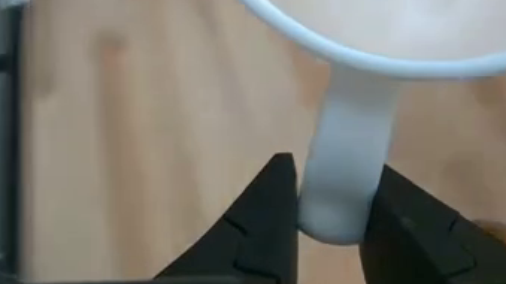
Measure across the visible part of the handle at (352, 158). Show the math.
Real span ≈ 1.4 cm
Opposite edges: (309, 148), (382, 166)
Apparent span = √((382 − 309)² + (166 − 148)²) = 75 px
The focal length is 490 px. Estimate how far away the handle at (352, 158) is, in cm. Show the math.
Distance from the camera = focal length × real span ÷ apparent span = 490 × 1.4 ÷ 75 = 9.1 cm
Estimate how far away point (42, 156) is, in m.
0.408
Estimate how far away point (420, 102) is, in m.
0.387
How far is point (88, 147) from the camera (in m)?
0.406
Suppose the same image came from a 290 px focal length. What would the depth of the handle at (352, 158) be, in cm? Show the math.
Distance from the camera = focal length × real span ÷ apparent span = 290 × 1.4 ÷ 75 = 5.4 cm
